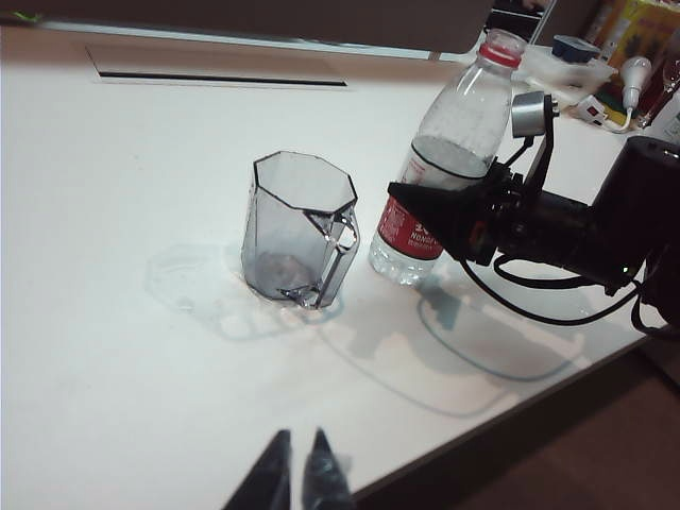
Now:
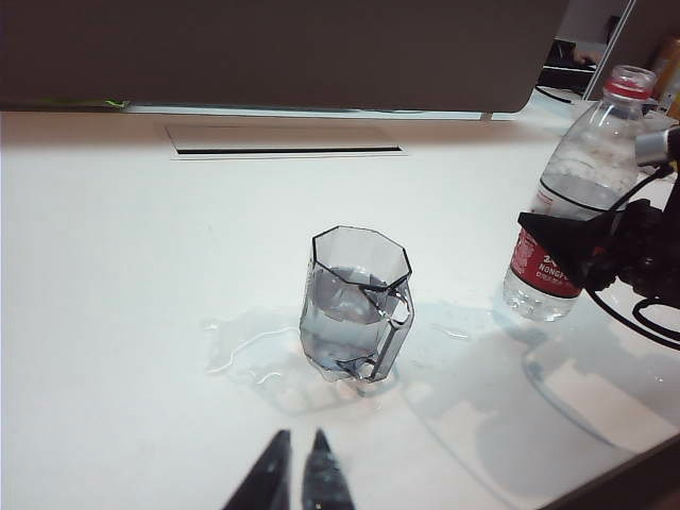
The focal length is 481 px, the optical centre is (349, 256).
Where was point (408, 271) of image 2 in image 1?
[354, 197]
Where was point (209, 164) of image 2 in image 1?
[139, 88]
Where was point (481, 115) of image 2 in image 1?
[429, 54]
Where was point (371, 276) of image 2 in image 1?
[316, 202]
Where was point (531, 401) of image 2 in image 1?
[469, 326]
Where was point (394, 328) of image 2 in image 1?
[340, 253]
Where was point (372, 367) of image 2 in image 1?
[317, 295]
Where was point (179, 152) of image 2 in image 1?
[102, 75]
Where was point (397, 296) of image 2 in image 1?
[343, 222]
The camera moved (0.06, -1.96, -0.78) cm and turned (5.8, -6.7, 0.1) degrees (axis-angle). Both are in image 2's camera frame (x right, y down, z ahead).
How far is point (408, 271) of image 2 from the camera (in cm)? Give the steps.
Same point in image 1: (354, 197)
Lens distortion: small
Corrected for the turn = (354, 197) rotated by (-5.8, 6.7, -0.1) degrees = (410, 246)
Parallax in y = 246 - 271 = -25 px
Pixels from centre = 246 - 256 = -10 px
Depth = (focal length * move down - pixels from centre * move ahead) / parallax = (481 * (-1.96) - (-10) * (-0.78)) / (-25) = (-942.76 - 7.8) / (-25) = -950.56 / (-25) = 38.0 cm
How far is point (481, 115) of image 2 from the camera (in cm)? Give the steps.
Same point in image 1: (429, 54)
Lens distortion: small
Corrected for the turn = (429, 54) rotated by (-5.8, 6.7, -0.1) degrees = (484, 105)
Parallax in y = 105 - 115 = -10 px
Pixels from centre = 105 - 256 = -151 px
Depth = (focal length * move down - pixels from centre * move ahead) / parallax = (481 * (-1.96) - (-151) * (-0.78)) / (-10) = (-942.76 - 117.78) / (-10) = -1060.54 / (-10) = 106.1 cm
